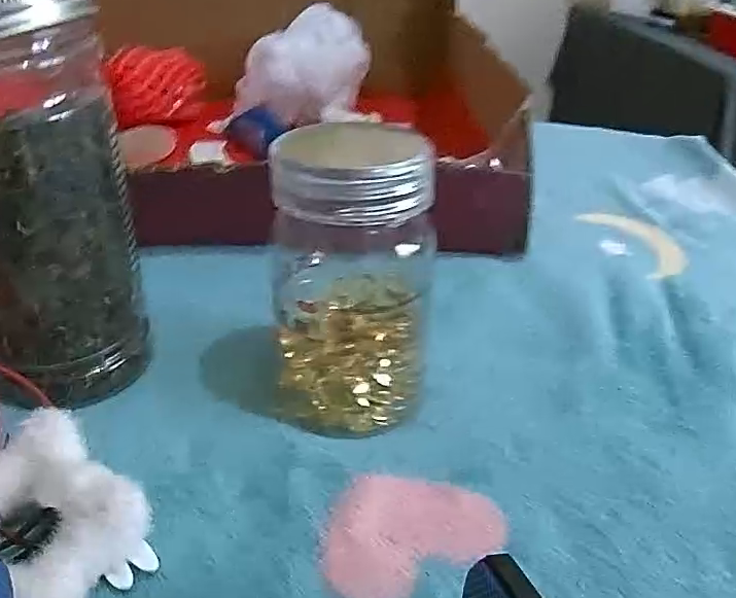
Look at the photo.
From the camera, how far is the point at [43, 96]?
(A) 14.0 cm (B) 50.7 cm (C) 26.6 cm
(A)
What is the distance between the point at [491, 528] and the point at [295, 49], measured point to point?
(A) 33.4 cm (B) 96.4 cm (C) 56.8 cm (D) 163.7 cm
(A)
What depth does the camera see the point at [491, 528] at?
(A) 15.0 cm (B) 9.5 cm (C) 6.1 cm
(A)
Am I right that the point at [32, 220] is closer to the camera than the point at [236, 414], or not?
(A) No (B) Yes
(B)
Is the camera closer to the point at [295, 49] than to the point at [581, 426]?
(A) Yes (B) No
(B)
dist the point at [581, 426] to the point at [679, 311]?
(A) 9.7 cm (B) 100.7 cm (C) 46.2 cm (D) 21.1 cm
(A)
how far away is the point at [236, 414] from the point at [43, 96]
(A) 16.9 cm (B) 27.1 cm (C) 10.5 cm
(C)
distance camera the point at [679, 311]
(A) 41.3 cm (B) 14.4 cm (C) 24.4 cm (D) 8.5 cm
(C)
